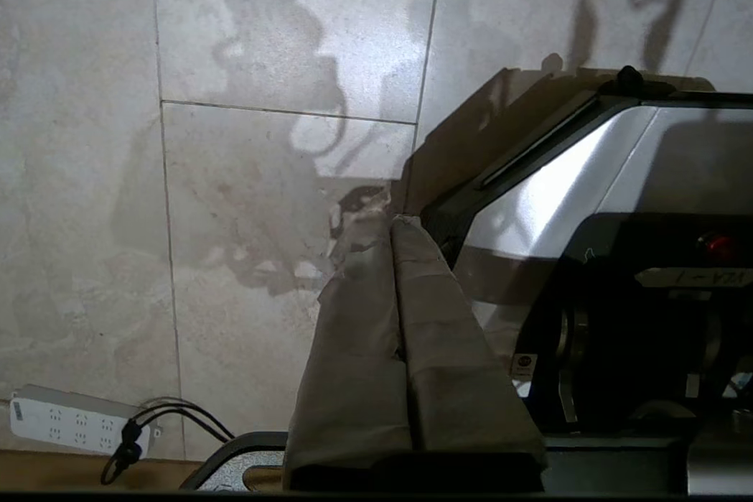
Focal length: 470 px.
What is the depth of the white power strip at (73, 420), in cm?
79.0
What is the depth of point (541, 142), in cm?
39.4
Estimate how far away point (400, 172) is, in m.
0.636
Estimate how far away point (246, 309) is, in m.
0.721
